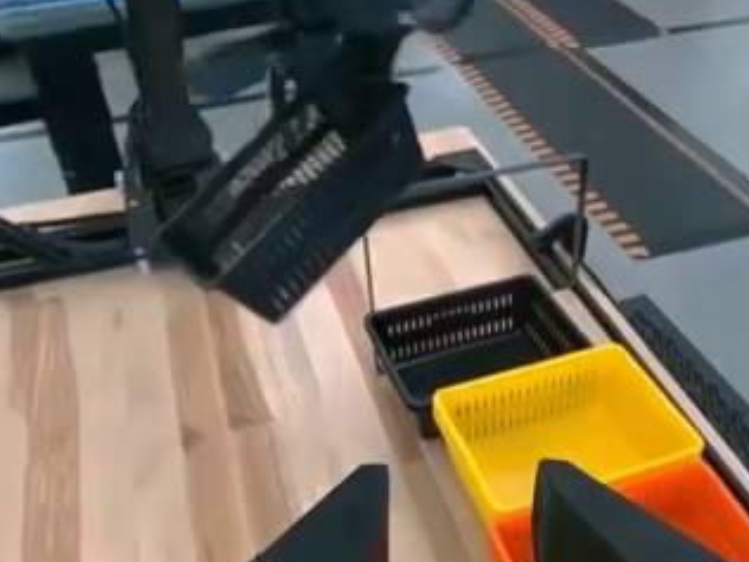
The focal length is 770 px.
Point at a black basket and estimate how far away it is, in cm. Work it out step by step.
Location: (465, 335)
Edge pixels: (393, 381), (546, 291)
Apparent span = sqrt((546 - 393)^2 + (381 - 291)^2) = 178 px
True span: about 16.4 cm
Depth = focal length * true span / apparent span = 770 * 16.4 / 178 = 70.9 cm
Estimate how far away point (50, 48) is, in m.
1.102
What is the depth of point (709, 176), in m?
2.699
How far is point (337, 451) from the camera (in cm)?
67.0
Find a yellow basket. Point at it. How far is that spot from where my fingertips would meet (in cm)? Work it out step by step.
Where the fingertips would meet: at (464, 496), depth: about 10.9 cm
Yellow basket: at (577, 409), depth: about 60.3 cm
Ahead = object depth - fingertip depth = 60.3 - 10.9 = 49.4 cm
Right of the fingertips: about 13.6 cm
Down from the fingertips: about 1.6 cm
Straight-line distance = sqrt(ahead^2 + right^2 + down^2) = sqrt(49.4^2 + 13.6^2 + 1.6^2) = 51.3 cm
